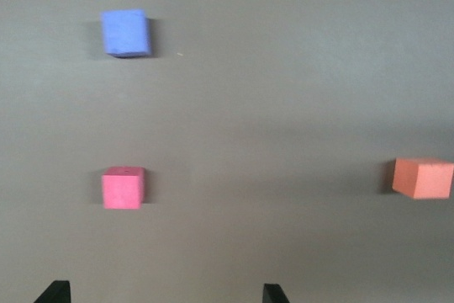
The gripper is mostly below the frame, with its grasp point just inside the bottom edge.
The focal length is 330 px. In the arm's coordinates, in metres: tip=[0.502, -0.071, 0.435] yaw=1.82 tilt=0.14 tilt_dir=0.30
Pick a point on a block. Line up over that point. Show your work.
Block: at (126, 27)
Where the gripper would land: (179, 158)
Error right in the picture ≈ -0.074 m
Error up in the picture ≈ 0.210 m
Picture right, in the arm's axes = (cos(yaw), sin(yaw)) = (cos(1.82), sin(1.82)) = (-0.247, 0.969)
Picture up, in the arm's axes = (-sin(yaw), cos(yaw)) = (-0.969, -0.247)
Move = error right · picture right + error up · picture up = -0.074 · (-0.247, 0.969) + 0.210 · (-0.969, -0.247) = (-0.185, -0.124) m
Goal = tip + move = (0.502, -0.071) + (-0.185, -0.124) = (0.317, -0.195) m
Length of the move = √((-0.185)² + (-0.124)²) = 0.223 m
Lined up to begin with (within 0.02 m)? 0.223 ≥ 0.02, so no
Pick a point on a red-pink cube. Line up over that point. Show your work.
Red-pink cube: at (122, 181)
Where the gripper would land: (179, 158)
Error right in the picture ≈ -0.096 m
Error up in the picture ≈ -0.027 m
Picture right, in the arm's axes = (cos(yaw), sin(yaw)) = (cos(1.82), sin(1.82)) = (-0.247, 0.969)
Picture up, in the arm's axes = (-sin(yaw), cos(yaw)) = (-0.969, -0.247)
Move = error right · picture right + error up · picture up = -0.096 · (-0.247, 0.969) + (-0.027) · (-0.969, -0.247) = (0.050, -0.086) m
Goal = tip + move = (0.502, -0.071) + (0.050, -0.086) = (0.552, -0.157) m
Length of the move = √(0.050² + (-0.086)²) = 0.099 m
Lined up to begin with (within 0.02 m)? 0.099 ≥ 0.02, so no
